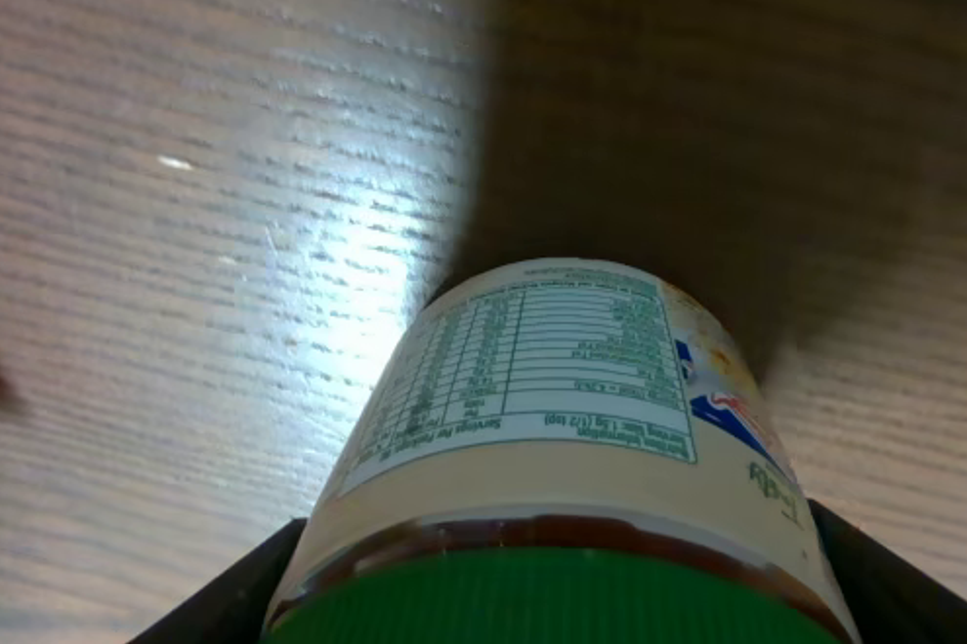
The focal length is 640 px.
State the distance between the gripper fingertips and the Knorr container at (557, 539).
4.0 cm
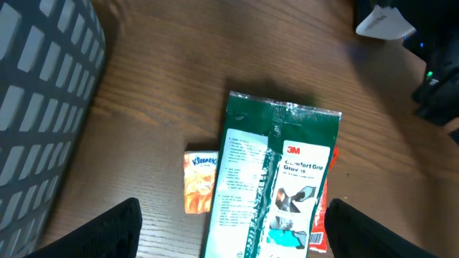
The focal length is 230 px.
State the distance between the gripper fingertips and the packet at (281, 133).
19.9 cm
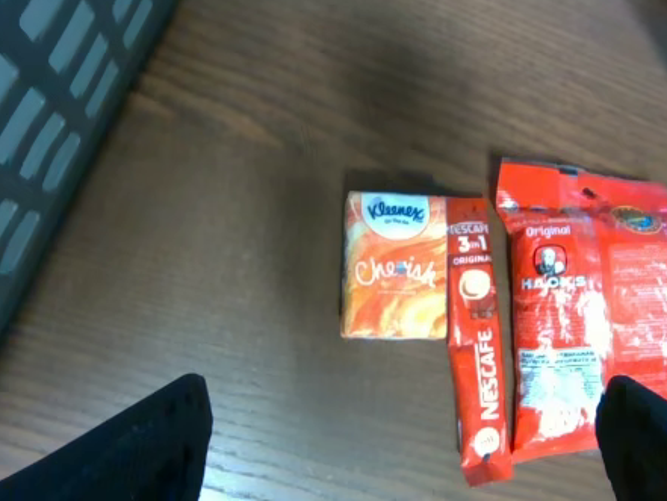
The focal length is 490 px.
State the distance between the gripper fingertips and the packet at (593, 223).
21.0 cm
